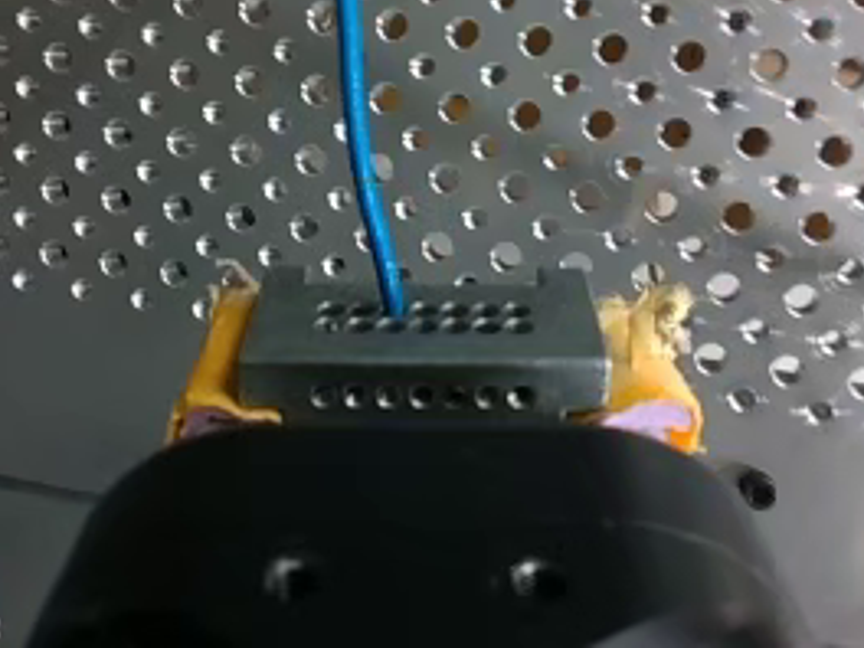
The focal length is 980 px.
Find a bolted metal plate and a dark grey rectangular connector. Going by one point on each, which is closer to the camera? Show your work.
Bolted metal plate: at (741, 73), depth ≈ 25.5 cm
Dark grey rectangular connector: at (492, 355), depth ≈ 11.1 cm
Compare the depths: 11.1 < 25.5
Answer: dark grey rectangular connector
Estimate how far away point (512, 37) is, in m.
0.265
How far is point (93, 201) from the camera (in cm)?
30.0
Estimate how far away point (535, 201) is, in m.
0.272
